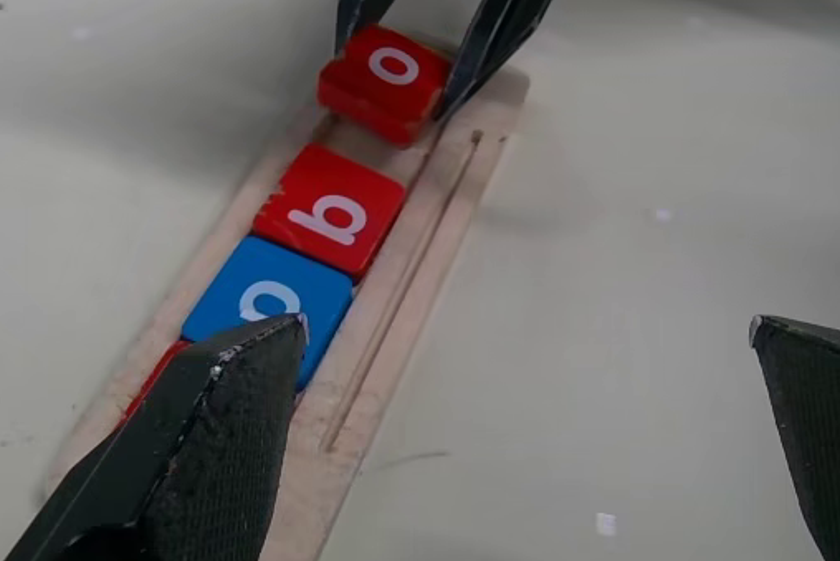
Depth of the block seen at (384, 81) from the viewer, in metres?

Roughly 0.184 metres.

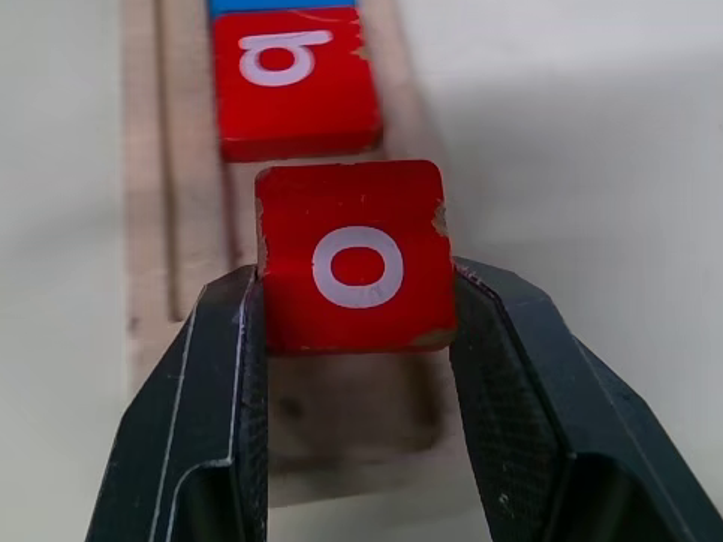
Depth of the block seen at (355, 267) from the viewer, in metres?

Roughly 0.091 metres.

